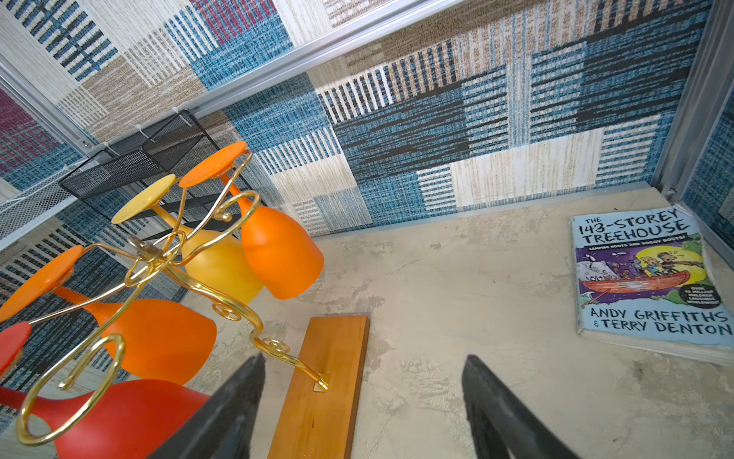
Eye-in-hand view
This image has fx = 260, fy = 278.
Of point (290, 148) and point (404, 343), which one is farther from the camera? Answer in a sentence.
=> Depth comparison of point (404, 343) and point (290, 148): the farther is point (290, 148).
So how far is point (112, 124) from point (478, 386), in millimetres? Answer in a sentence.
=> The distance separating point (112, 124) and point (478, 386) is roughly 889 mm.
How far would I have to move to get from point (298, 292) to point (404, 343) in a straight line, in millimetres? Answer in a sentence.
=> Point (298, 292) and point (404, 343) are 205 mm apart.
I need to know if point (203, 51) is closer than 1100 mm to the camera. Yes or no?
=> yes
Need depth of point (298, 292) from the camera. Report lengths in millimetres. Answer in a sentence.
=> Seen from the camera, point (298, 292) lies at a depth of 327 mm.
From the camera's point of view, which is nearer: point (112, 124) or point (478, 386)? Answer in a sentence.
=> Between point (112, 124) and point (478, 386), the one that comes first in depth is point (478, 386).
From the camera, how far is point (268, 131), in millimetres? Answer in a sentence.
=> Looking through the camera, point (268, 131) is about 569 mm away.
